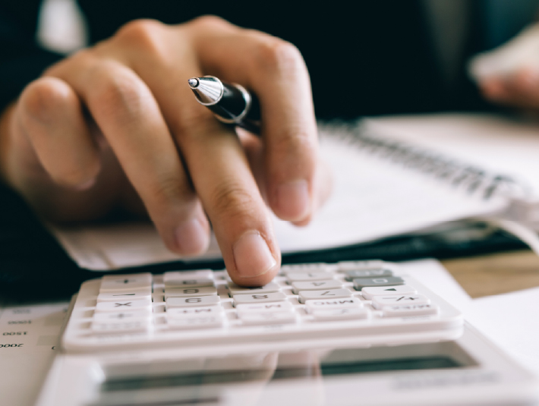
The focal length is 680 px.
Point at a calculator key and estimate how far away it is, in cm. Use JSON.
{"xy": [399, 300], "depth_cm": 17.8}
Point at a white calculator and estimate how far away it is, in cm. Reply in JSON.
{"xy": [260, 309], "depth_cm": 17.2}
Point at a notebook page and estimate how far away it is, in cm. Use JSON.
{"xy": [335, 224], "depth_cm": 25.2}
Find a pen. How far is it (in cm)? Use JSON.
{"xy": [228, 102], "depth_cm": 20.5}
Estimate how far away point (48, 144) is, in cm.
22.1
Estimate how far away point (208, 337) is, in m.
0.160
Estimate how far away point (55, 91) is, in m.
0.222
